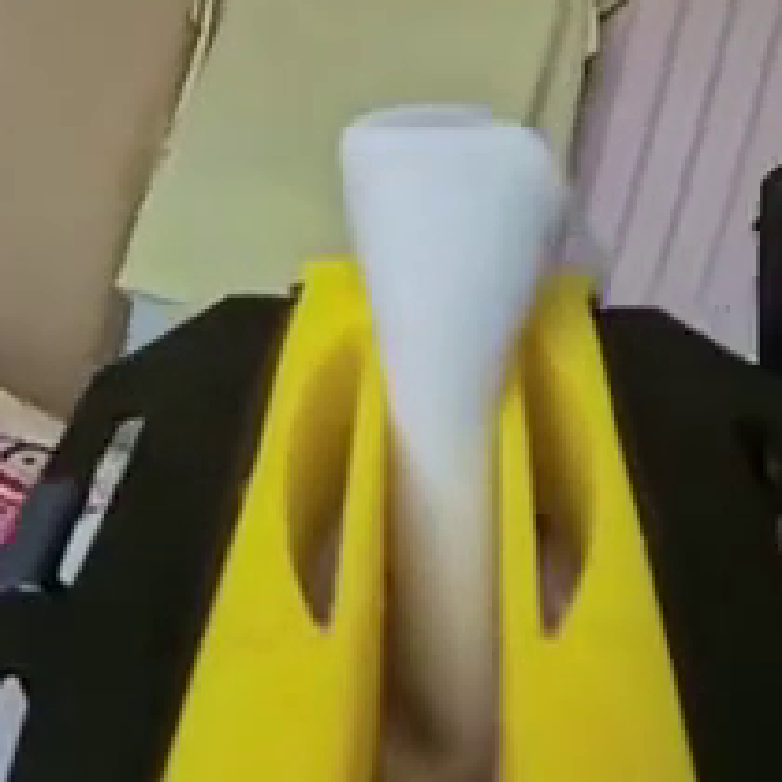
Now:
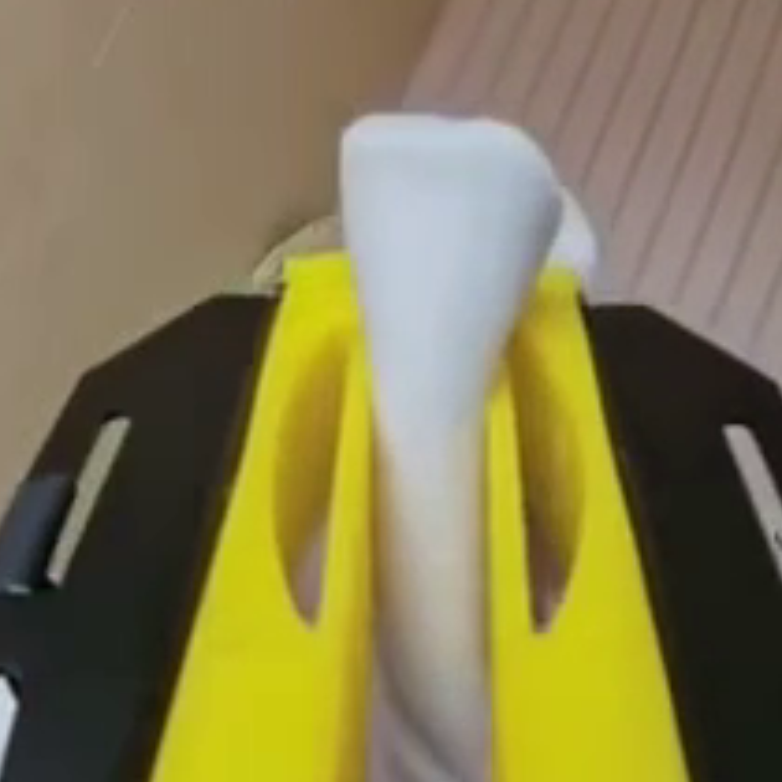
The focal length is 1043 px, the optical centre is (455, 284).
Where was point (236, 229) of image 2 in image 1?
out of view
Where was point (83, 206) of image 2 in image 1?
out of view
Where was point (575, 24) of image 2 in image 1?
out of view
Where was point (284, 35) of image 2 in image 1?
out of view
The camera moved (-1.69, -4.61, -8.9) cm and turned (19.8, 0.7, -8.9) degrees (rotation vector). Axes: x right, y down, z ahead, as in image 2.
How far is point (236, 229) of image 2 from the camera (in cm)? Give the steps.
In image 1: out of view, so can't triangulate
Depth by eye ≈ 295.3 cm
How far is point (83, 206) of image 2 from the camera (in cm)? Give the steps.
In image 1: out of view, so can't triangulate
Depth by eye ≈ 237.2 cm
